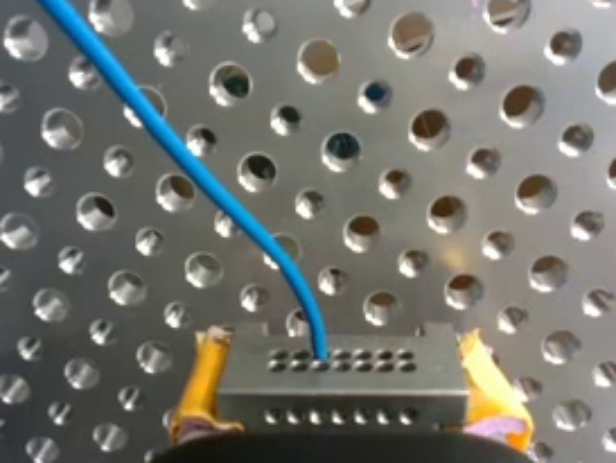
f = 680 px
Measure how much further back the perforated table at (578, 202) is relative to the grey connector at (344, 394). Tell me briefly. 4.6 centimeters behind.
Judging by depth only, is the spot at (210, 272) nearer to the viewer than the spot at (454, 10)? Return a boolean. False
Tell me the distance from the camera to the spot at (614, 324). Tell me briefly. The camera is 16.3 centimeters from the spot at (614, 324).
